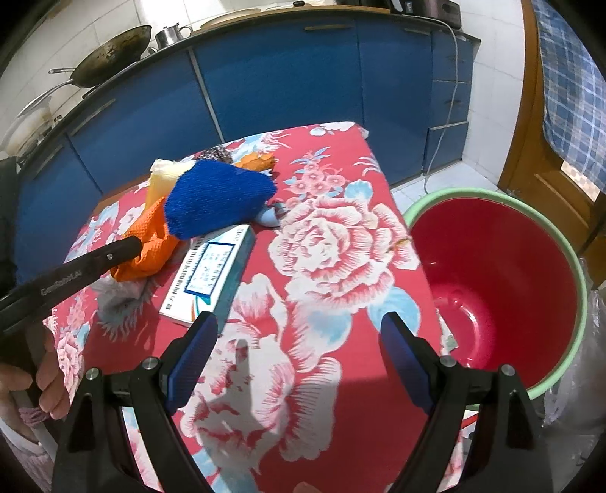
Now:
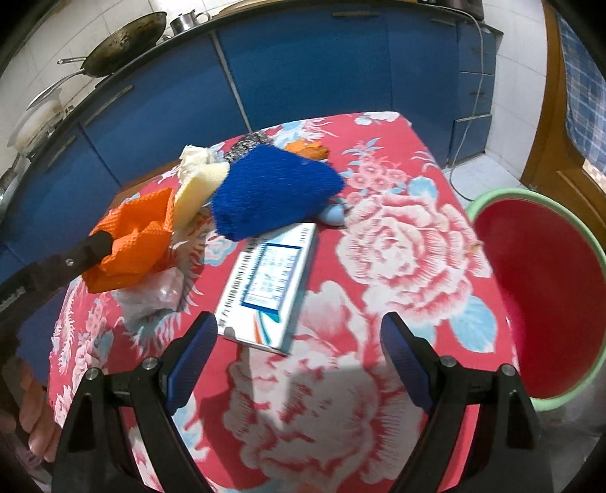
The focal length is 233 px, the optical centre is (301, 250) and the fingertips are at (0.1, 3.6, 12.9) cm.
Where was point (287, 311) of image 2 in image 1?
[217, 296]
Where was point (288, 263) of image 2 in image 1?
[223, 257]
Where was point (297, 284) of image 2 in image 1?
[227, 274]
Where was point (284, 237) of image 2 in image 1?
[223, 236]
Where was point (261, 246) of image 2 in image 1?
[204, 244]
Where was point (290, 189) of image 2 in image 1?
[225, 195]
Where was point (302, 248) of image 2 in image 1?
[235, 245]
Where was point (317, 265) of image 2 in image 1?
[251, 260]
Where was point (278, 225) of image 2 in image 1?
[218, 226]
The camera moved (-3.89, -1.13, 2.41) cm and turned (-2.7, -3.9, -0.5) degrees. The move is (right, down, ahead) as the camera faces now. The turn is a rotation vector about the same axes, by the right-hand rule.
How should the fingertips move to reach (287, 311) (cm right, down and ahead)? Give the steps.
Same point in image 1: (217, 296)
Lens distortion: too large to triangulate
Estimated depth ≈ 12.8 cm
Right of the camera = (x - centre x) * depth / focal length = (287 - 301) * 12.8 / 233 = -0.8 cm
Down from the camera = (y - centre y) * depth / focal length = (311 - 250) * 12.8 / 233 = 3.4 cm
Offset = (right, down, depth) - fingertips = (-0.8, 3.4, 12.8) - (0.1, 3.6, 12.9) = (-0.9, -0.2, -0.1) cm
Between the fingers? yes
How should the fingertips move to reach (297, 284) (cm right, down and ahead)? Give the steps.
Same point in image 1: (227, 274)
Lens distortion: small
Corrected for the turn = (227, 274) rotated by (2.7, 3.9, 0.5) degrees = (244, 262)
Disparity in x = 244 - 297 = -53 px
Pixels from centre = 244 - 301 = -57 px
Depth = (focal length * move right - pixels from centre * move ahead) / disparity = (233 * (-3.89) - (-57) * 2.41) / (-53) = (-906.37 - (-137.37)) / (-53) = -769 / (-53) = 14.5 cm
Right of the camera = (x - centre x) * depth / focal length = (297 - 301) * 14.5 / 233 = -0.2 cm
Down from the camera = (y - centre y) * depth / focal length = (284 - 250) * 14.5 / 233 = 2.1 cm
Offset = (right, down, depth) - fingertips = (-0.2, 2.1, 14.5) - (0.1, 3.6, 12.9) = (-0.3, -1.5, 1.6) cm
Between the fingers? no
